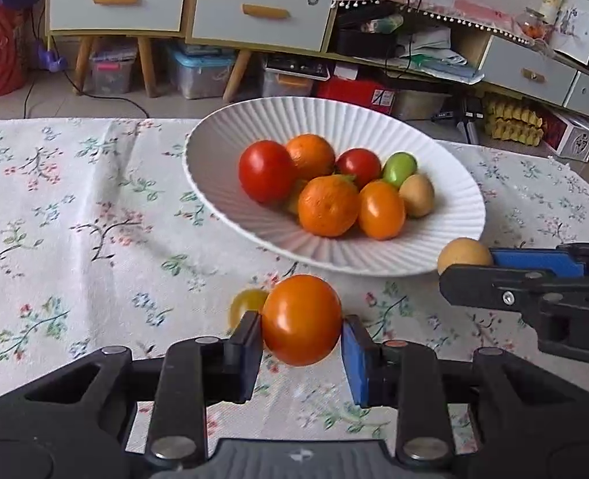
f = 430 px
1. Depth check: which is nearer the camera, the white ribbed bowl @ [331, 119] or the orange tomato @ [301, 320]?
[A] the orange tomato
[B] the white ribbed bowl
A
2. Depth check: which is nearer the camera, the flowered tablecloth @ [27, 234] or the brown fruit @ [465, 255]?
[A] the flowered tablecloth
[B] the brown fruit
B
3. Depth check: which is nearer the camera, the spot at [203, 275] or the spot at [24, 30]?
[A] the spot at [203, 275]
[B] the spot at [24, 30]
A
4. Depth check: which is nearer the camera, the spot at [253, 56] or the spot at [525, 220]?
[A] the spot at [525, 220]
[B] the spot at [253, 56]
A
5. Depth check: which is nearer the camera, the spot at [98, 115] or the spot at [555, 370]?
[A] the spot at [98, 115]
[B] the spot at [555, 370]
B
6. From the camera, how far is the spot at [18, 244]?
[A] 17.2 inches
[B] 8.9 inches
B
